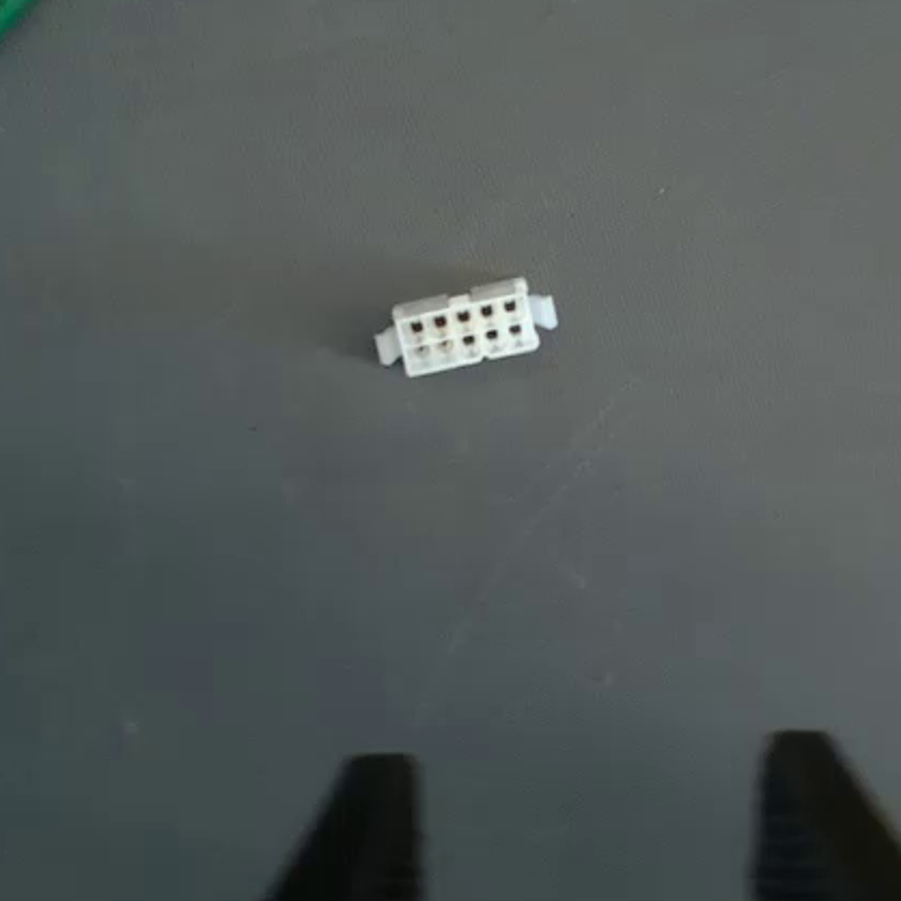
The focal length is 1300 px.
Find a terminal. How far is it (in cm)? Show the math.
Position in the image: (464, 330)
Opposite edges: (379, 348), (553, 308)
Size in the image = √((553 - 379)² + (348 - 308)²) = 179 px
Actual size ≈ 3.3 cm
Distance = focal length · actual size / size in the image = 1300 · 3.3 / 179 = 24.0 cm
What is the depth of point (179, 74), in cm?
23.5
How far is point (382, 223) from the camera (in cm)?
24.1
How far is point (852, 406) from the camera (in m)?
0.251
